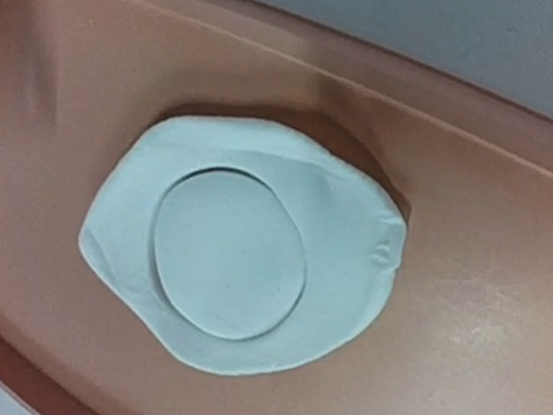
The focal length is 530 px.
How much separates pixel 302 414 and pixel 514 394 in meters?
0.086

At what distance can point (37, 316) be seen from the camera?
25.7 centimetres

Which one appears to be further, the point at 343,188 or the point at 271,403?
the point at 271,403

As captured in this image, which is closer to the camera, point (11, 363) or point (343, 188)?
point (343, 188)

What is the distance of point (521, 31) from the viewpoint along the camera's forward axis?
148 millimetres

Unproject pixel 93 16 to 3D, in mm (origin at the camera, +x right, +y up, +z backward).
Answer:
(-75, 75, -193)

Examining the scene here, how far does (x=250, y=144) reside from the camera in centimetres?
17.1

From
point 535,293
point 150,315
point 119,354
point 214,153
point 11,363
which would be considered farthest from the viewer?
point 11,363

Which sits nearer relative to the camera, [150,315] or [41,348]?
[150,315]

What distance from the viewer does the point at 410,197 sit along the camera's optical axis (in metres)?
0.164

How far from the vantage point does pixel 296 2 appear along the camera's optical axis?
0.569 feet

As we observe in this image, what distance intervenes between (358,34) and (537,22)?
5.9 cm

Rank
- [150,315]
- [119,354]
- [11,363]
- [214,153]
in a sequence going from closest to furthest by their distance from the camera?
[214,153], [150,315], [119,354], [11,363]

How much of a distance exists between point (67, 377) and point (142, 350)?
66 mm

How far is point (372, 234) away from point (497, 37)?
0.075 m

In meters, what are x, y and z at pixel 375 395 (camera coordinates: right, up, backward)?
(0.037, -0.072, -0.191)

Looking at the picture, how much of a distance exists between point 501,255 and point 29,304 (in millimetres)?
229

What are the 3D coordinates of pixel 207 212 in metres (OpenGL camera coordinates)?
(-0.025, -0.002, -0.187)

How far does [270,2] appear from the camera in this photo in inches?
6.97

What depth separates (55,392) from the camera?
264mm

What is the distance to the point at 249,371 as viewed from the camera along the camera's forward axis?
0.196 m

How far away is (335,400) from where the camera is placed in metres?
0.198

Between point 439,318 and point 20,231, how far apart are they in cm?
20.0
